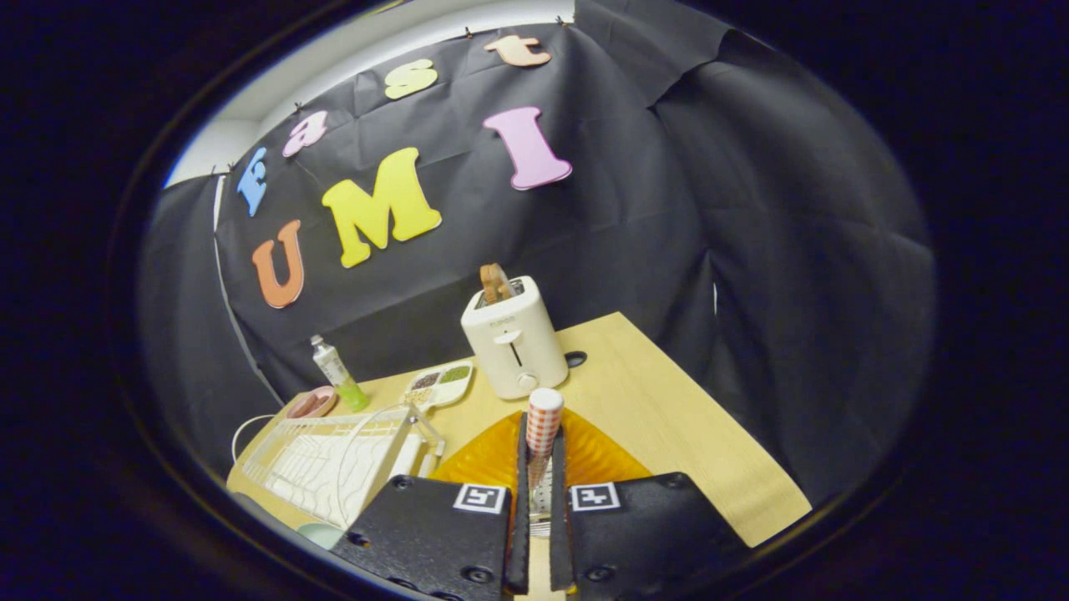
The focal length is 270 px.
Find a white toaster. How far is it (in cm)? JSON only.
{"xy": [506, 326], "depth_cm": 36.5}
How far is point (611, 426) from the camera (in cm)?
28.6
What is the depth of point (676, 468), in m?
0.187
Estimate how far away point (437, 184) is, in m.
0.608
